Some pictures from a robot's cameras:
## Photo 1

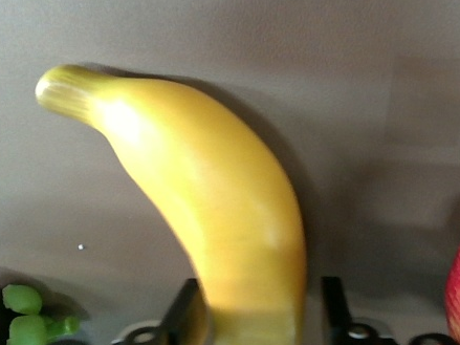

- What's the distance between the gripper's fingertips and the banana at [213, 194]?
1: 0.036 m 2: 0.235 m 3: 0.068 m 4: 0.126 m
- 3
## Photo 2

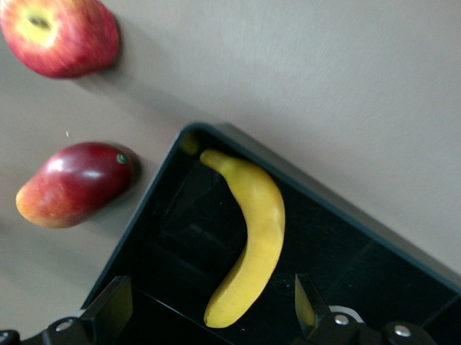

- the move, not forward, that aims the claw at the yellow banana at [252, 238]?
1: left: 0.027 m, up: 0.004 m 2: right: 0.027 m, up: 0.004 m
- 2
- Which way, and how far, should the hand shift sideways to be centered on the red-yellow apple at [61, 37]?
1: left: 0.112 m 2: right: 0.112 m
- 1
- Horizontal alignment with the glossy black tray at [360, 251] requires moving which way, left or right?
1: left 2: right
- 2
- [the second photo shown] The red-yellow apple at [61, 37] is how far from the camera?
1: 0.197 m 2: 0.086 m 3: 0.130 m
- 1
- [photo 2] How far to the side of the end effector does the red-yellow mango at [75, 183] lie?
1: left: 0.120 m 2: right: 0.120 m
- 1
